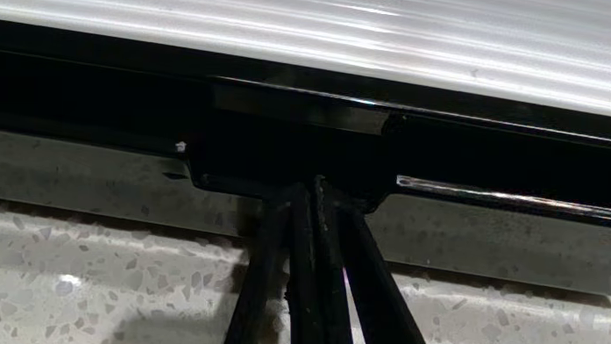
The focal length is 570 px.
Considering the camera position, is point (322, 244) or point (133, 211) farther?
point (133, 211)

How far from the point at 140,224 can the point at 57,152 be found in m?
0.048

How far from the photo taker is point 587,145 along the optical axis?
0.119 meters

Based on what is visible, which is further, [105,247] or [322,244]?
[105,247]

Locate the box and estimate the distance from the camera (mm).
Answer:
(263, 127), 125 mm

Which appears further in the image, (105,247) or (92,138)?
(105,247)

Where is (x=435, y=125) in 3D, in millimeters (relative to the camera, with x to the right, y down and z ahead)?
(26, -9, 119)

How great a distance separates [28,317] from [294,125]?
95mm

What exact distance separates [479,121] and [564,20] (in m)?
0.036

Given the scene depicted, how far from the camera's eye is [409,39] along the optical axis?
126mm

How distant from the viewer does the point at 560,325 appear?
6.65 inches

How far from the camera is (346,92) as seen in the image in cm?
11.6

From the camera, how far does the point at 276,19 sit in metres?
0.124

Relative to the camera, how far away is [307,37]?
0.401ft

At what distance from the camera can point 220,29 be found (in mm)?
121

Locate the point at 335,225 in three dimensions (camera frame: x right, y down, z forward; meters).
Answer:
(0.006, 0.011, 0.115)

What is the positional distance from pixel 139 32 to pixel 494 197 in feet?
0.270

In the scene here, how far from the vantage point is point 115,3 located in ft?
0.401
